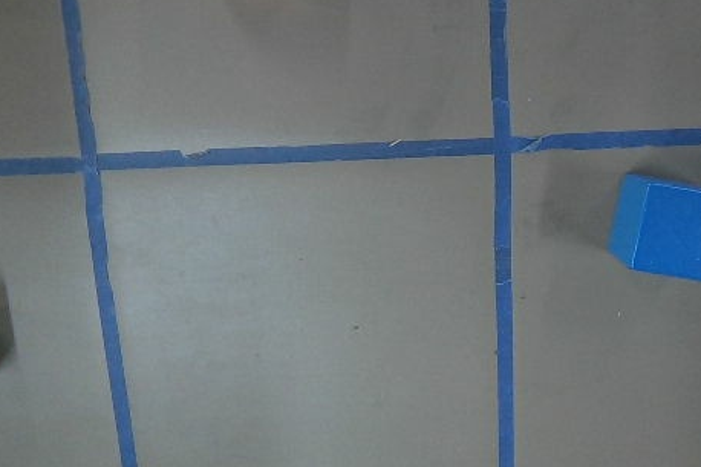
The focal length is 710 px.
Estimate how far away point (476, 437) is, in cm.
46.1
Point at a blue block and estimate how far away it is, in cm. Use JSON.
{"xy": [669, 230], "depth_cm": 38.3}
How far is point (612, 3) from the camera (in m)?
0.407
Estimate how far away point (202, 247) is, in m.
0.433
